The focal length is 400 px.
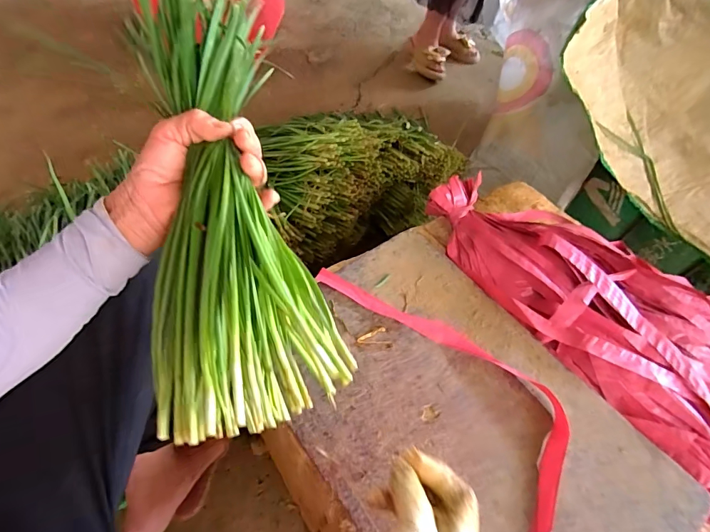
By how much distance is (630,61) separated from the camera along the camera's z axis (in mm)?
731

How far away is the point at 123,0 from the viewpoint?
5.102ft

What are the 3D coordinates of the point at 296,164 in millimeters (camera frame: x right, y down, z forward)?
(-101, -177, 687)

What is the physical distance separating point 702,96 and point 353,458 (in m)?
0.834

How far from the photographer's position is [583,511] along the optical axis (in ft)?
1.250

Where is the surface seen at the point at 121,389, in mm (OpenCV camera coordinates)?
(-205, 108, 347)

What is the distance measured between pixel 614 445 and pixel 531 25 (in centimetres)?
80.1

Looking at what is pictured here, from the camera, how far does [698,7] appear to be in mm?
648

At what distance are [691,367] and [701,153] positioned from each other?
0.456 m

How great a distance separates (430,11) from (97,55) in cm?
119.2

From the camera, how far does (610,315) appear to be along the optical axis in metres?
0.482

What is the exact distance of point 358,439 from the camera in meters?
0.398

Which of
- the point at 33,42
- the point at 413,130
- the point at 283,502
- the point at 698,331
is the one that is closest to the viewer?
the point at 698,331

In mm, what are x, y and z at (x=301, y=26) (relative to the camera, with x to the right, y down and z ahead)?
(-222, -982, 1619)

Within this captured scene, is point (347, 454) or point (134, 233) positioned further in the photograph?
point (347, 454)

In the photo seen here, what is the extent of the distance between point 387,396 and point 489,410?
0.359 feet

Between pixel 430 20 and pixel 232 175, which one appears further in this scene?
pixel 430 20

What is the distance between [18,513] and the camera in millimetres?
296

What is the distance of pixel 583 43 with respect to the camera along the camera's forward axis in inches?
26.11

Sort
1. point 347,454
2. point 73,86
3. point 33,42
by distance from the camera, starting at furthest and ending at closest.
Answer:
point 33,42, point 73,86, point 347,454

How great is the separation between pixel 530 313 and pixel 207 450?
1.620 ft

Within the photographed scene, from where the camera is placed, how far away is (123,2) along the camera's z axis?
155.3 cm

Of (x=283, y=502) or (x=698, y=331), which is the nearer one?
(x=698, y=331)
